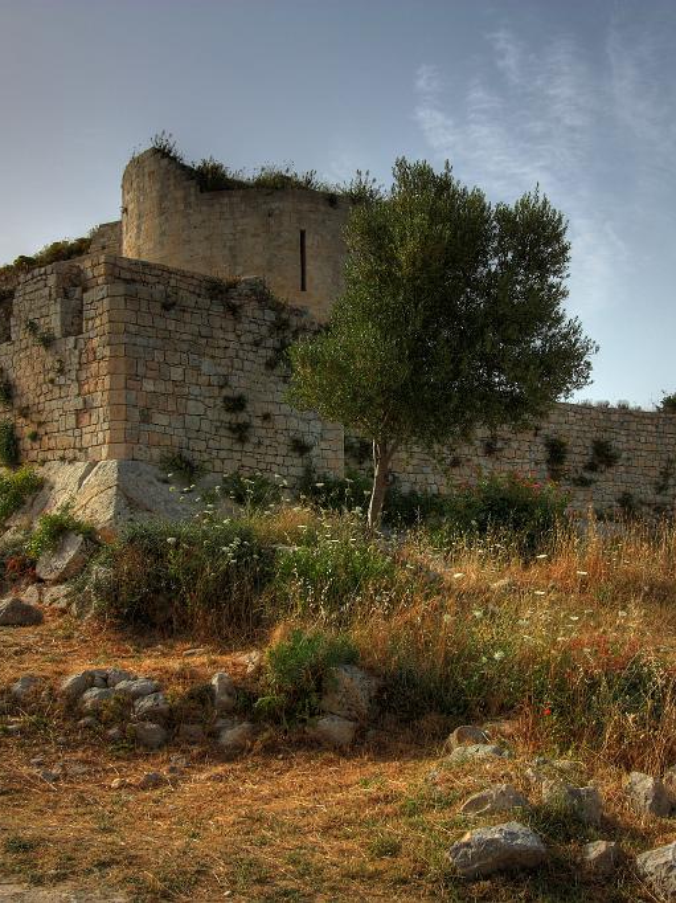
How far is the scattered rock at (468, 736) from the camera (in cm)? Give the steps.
Edges: (446, 744), (489, 735)
Physical span: about 30.9 cm
Span in the image = sqrt((489 - 446)^2 + (744 - 735)^2) = 44 px
Focal length: about 890 px
Distance = focal length * physical span / span in the image = 890 * 30.9 / 44 = 625.0 cm
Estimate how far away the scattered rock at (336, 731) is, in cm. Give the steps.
Edges: (308, 729), (357, 729)
Physical span: about 36.4 cm
Span in the image = 357 - 308 = 49 px
Distance = focal length * physical span / span in the image = 890 * 36.4 / 49 = 661.1 cm
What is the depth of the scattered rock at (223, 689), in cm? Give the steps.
Edges: (220, 671), (226, 712)
Physical span: about 32.7 cm
Span in the image = sqrt((226 - 220)^2 + (712 - 671)^2) = 41 px
Distance = focal length * physical span / span in the image = 890 * 32.7 / 41 = 709.8 cm
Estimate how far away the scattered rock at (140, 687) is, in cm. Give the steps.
Edges: (113, 693), (158, 683)
Physical span: about 37.4 cm
Span in the image = sqrt((158 - 113)^2 + (693 - 683)^2) = 46 px
Distance = focal length * physical span / span in the image = 890 * 37.4 / 46 = 723.6 cm
